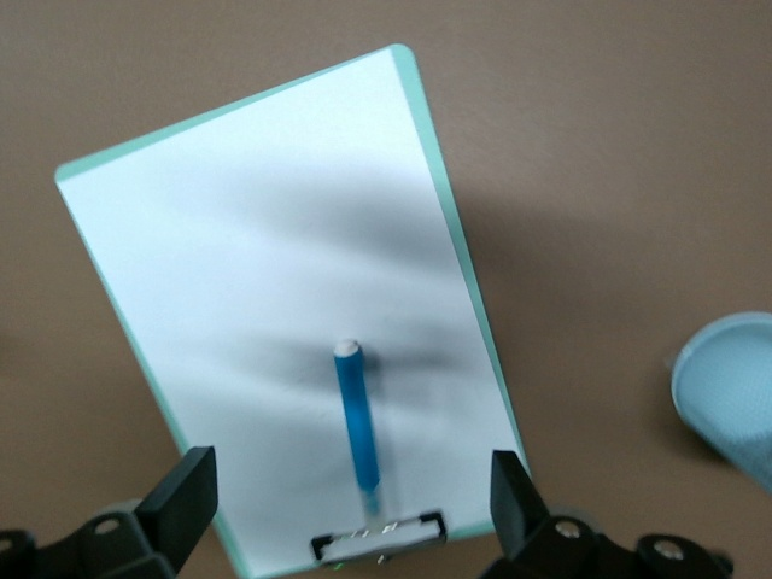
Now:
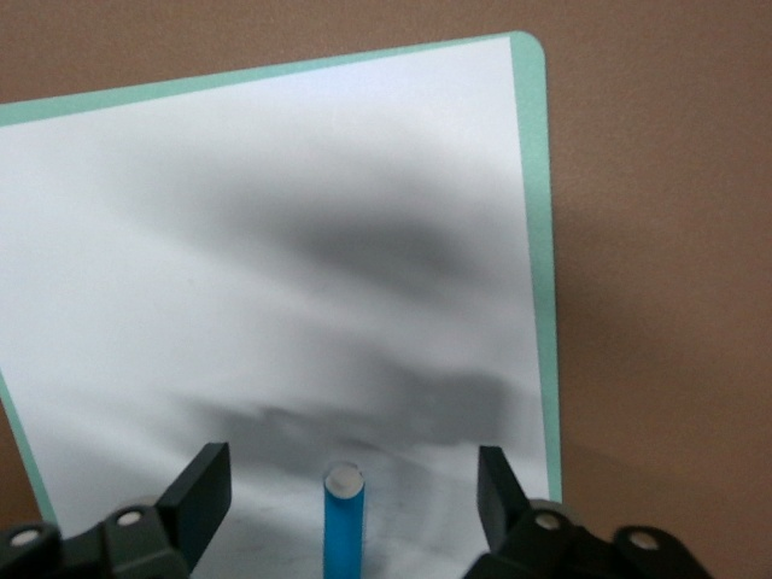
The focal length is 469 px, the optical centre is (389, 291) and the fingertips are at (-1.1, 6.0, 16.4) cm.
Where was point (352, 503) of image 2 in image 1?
[351, 359]
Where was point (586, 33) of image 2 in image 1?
[439, 38]
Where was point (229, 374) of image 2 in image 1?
[276, 314]
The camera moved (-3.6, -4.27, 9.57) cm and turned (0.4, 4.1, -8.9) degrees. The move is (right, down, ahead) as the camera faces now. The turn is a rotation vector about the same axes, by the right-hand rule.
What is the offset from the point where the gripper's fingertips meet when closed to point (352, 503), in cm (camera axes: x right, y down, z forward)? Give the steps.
In image 1: (351, 359)
Lens distortion: small
Corrected for the turn = (351, 359) rotated by (-0.4, -4.1, 8.9) degrees = (307, 354)
Shift in y = 354 - 503 = -149 px
Pixels from centre = 354 - 291 = 63 px
Depth = (focal length * move down - pixels from centre * move ahead) / shift = (469 * (-4.27) - 63 * 9.57) / (-149) = (-2002.63 - 602.91) / (-149) = -2605.54 / (-149) = 17.5 cm
Right of the camera = (x - centre x) * depth / focal length = (352 - 389) * 17.5 / 469 = -1.4 cm
Down from the camera = (y - centre y) * depth / focal length = (503 - 291) * 17.5 / 469 = 7.9 cm
Offset = (right, down, depth) - fingertips = (-1.4, 7.9, 17.5) - (-1.1, 6.0, 16.4) = (-0.3, 1.9, 1.1) cm
Between the fingers? no
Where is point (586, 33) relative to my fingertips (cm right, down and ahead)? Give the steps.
In image 1: (439, 38)
Lens distortion: small
Corrected for the turn = (439, 38) rotated by (-0.4, -4.1, 8.9) degrees = (443, 52)
Shift in x = 443 - 586 = -143 px
Pixels from centre = 443 - 389 = 54 px
Depth = (focal length * move right - pixels from centre * move ahead) / shift = (469 * (-3.6) - 54 * 9.57) / (-143) = (-1688.4 - 516.78) / (-143) = -2205.18 / (-143) = 15.4 cm
Right of the camera ~ 6.6 cm
Down from the camera ~ -8.6 cm
Offset = (right, down, depth) - fingertips = (6.6, -8.6, 15.4) - (-1.1, 6.0, 16.4) = (7.7, -14.6, -1.0) cm
Between the fingers? no
